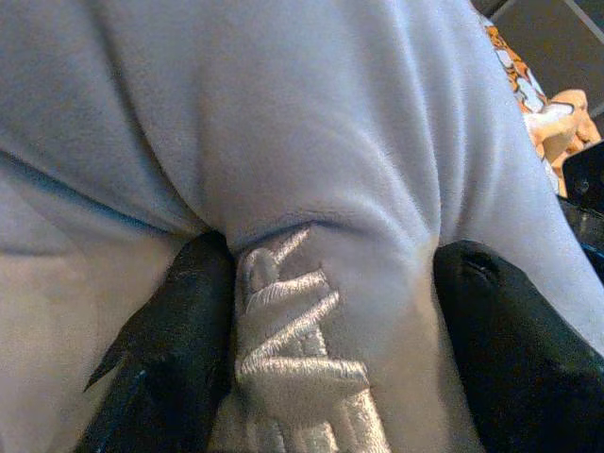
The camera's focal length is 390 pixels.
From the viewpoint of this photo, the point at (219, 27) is 72mm away.
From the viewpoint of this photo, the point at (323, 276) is 74mm away.
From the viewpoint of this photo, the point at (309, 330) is 68mm away.
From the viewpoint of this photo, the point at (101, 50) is 70mm away.
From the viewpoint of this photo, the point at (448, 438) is 72mm away.
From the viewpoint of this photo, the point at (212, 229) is 93mm away.
